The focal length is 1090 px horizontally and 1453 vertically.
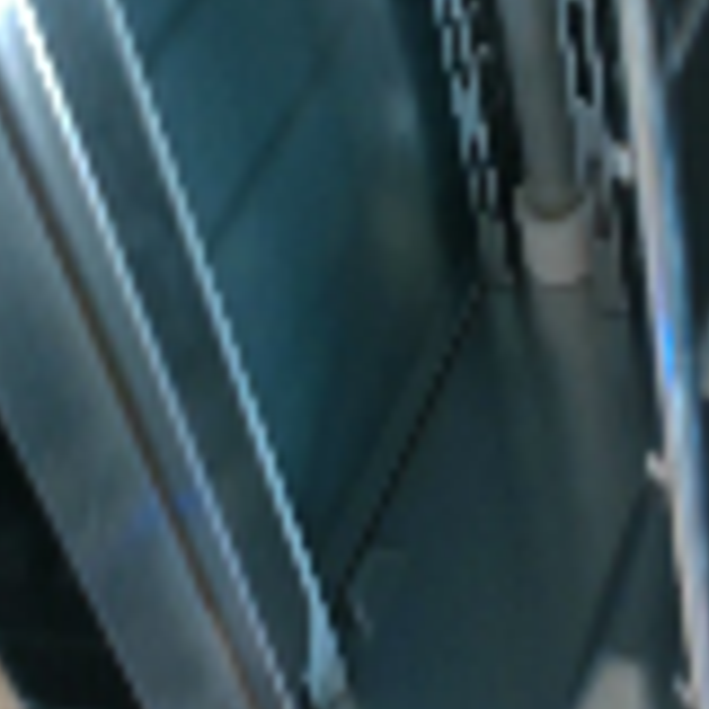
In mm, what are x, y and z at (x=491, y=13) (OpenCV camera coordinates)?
(25, -47, 203)

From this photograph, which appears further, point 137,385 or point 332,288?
point 332,288

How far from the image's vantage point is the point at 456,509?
193 millimetres

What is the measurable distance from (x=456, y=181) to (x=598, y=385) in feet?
0.135

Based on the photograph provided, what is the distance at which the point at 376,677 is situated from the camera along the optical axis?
179mm

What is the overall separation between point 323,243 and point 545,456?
49 millimetres

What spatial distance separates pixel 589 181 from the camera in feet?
0.685

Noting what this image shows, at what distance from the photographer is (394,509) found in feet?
0.644

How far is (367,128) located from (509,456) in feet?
0.166

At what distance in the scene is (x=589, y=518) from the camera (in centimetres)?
18.6

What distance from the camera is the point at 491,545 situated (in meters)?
0.188

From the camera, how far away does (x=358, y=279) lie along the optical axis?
194mm

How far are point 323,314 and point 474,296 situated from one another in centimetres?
4.4

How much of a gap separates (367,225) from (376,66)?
0.021 metres

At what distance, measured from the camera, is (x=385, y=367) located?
0.204m

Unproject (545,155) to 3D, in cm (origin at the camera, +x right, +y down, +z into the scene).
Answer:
(3.6, -2.8, 20.9)

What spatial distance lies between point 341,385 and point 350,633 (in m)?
0.032

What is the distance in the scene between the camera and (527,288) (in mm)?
217

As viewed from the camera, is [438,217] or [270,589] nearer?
[270,589]

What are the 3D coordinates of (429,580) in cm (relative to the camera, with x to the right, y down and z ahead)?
(1.3, 2.9, 18.7)
